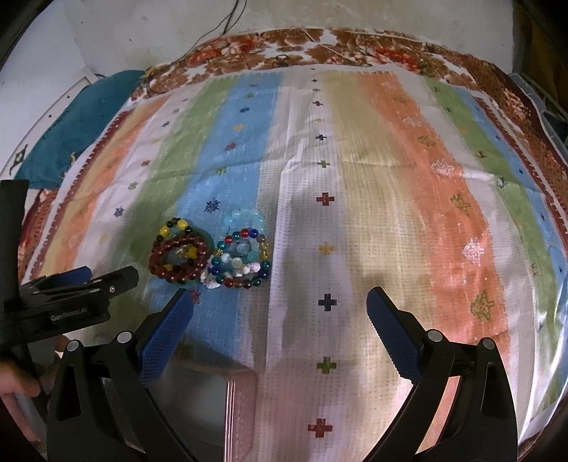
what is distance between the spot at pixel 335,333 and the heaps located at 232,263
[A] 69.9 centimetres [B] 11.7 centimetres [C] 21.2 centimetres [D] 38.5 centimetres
B
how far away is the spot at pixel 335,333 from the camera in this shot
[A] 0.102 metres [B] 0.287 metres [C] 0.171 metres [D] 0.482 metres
C
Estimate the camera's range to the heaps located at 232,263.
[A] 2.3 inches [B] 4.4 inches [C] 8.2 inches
C
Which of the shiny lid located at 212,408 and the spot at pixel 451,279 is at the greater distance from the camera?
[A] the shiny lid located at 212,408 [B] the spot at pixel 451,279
B
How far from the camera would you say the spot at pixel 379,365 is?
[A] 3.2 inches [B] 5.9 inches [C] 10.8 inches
B
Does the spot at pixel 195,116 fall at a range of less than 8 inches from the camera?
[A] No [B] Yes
A
